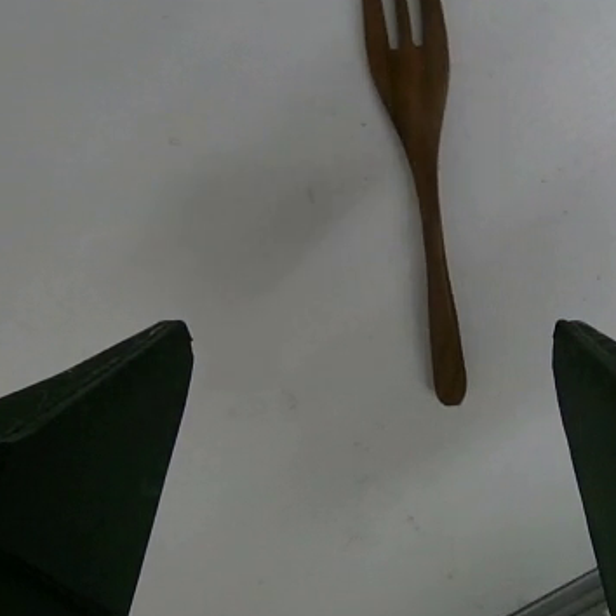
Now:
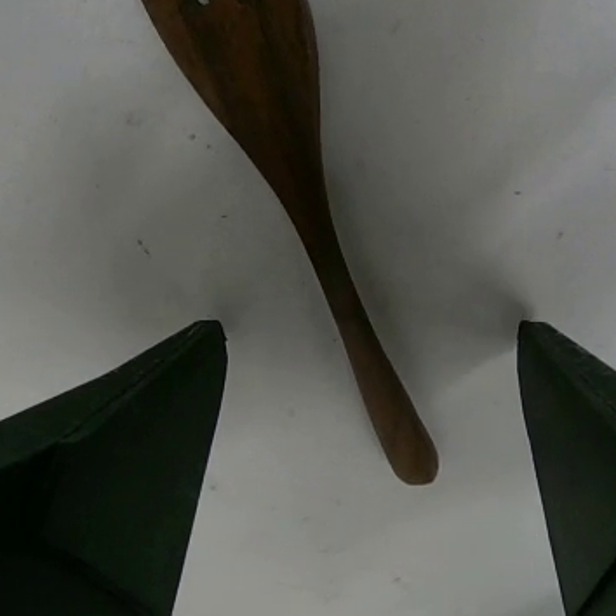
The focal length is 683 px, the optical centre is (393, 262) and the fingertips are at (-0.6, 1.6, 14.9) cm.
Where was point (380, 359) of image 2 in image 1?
[446, 285]
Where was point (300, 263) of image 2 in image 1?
[410, 215]
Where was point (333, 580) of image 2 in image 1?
[361, 512]
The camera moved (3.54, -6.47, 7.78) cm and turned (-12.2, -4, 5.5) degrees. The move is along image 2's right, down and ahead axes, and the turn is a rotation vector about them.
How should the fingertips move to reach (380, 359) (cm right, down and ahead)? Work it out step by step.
Match in image 1: (446, 285)
Lens distortion: small
With the camera's turn undone = (446, 285) rotated by (12.2, 4, -5.5) degrees = (491, 130)
Disparity in y = 130 - 359 = -229 px
Pixels from centre = 130 - 262 = -132 px
Depth = (focal length × move down - pixels from centre × move ahead) / disparity = (683 × (-6.47) - (-132) × 7.78) / (-229) = (-4419.01 - (-1026.96)) / (-229) = -3392.05 / (-229) = 14.8 cm
Right of the camera = (x - centre x) × depth / focal length = (380 - 393) × 14.8 / 683 = -0.3 cm
Down from the camera = (y - centre y) × depth / focal length = (359 - 262) × 14.8 / 683 = 2.1 cm
Offset = (right, down, depth) - fingertips = (-0.3, 2.1, 14.8) - (-0.6, 1.6, 14.9) = (0.3, 0.5, -0.1) cm
Between the fingers? yes
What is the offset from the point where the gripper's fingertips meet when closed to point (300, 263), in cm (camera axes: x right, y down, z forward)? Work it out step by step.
Match in image 1: (410, 215)
Lens distortion: small
With the camera's turn undone = (410, 215) rotated by (12.2, 4, -5.5) degrees = (448, 60)
Disparity in y = 60 - 263 = -203 px
Pixels from centre = 60 - 262 = -202 px
Depth = (focal length × move down - pixels from centre × move ahead) / disparity = (683 × (-6.47) - (-202) × 7.78) / (-203) = (-4419.01 - (-1571.56)) / (-203) = -2847.45 / (-203) = 14.0 cm
Right of the camera = (x - centre x) × depth / focal length = (300 - 393) × 14.0 / 683 = -1.9 cm
Down from the camera = (y - centre y) × depth / focal length = (263 - 262) × 14.0 / 683 = 0.0 cm
Offset = (right, down, depth) - fingertips = (-1.9, 0.0, 14.0) - (-0.6, 1.6, 14.9) = (-1.3, -1.6, -0.9) cm
Between the fingers? maybe
